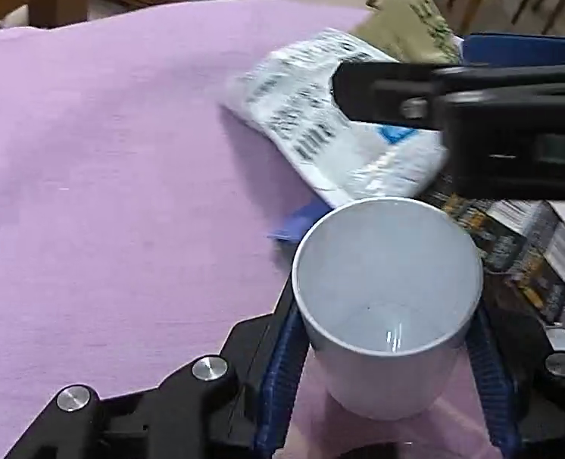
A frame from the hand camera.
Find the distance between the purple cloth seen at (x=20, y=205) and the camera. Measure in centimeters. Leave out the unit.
16.0
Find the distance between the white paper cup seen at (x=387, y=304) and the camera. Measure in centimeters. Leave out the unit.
11.7
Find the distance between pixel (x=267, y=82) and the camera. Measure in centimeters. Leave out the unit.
18.4
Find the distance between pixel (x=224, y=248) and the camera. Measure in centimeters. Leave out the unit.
17.4
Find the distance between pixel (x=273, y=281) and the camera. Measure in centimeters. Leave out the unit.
17.0
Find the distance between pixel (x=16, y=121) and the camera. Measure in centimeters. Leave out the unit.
18.3
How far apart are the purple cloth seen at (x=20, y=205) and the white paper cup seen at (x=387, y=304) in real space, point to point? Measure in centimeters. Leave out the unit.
13.7
